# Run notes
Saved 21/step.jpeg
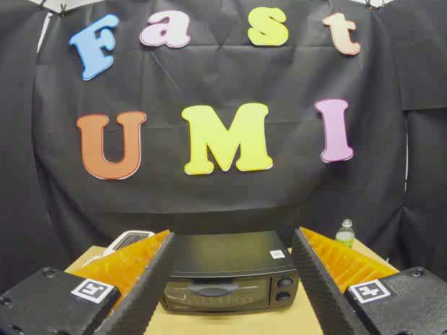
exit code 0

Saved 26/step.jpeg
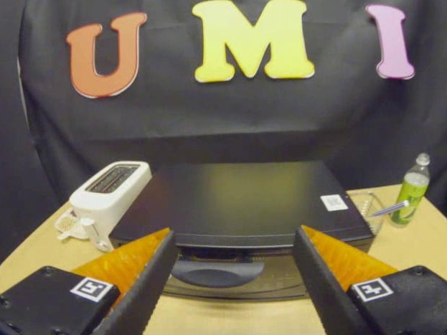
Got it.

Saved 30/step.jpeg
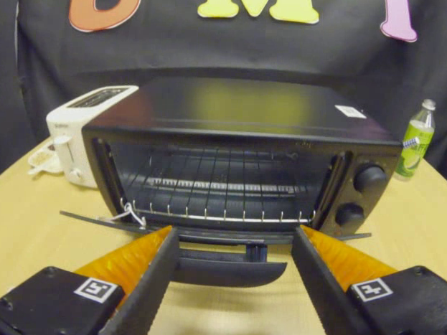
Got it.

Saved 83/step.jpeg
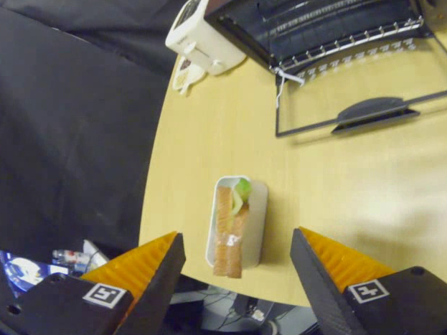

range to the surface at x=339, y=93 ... 30 cm.
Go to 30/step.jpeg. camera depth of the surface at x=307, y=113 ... 23 cm.
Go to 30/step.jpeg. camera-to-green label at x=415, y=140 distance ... 29 cm.
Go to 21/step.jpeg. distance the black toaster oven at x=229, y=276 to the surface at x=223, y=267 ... 4 cm.
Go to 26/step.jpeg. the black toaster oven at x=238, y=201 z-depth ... 31 cm.
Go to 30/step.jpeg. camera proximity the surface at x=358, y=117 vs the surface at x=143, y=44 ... The surface at x=358, y=117.
